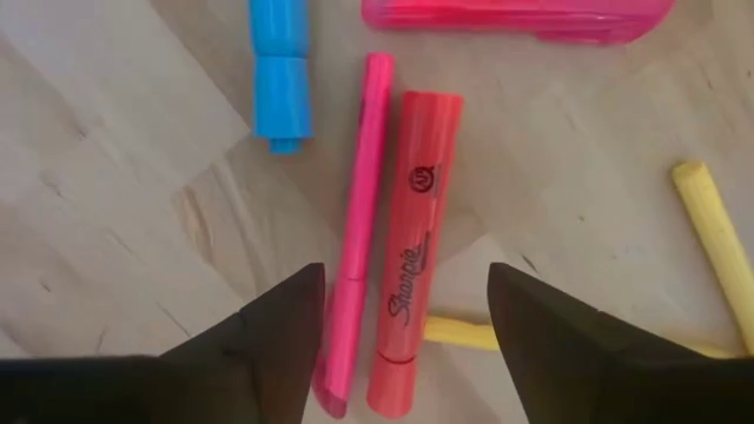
Which way is the blue marker near (278, 18) from the fingertips, left or right, and how far? No need to be exact. Say it as you would aloud. Four centimetres to the left
Where does the pink marker near (338, 351) sit, left or right, with respect to the gripper? Left
At what distance from the camera does the pink marker near (338, 351) appear? No need to be exact. Say it as you would aloud. Fourteen centimetres
Say the depth of the blue marker near (278, 18). No need to be exact. Say it as you would aloud. Ten centimetres
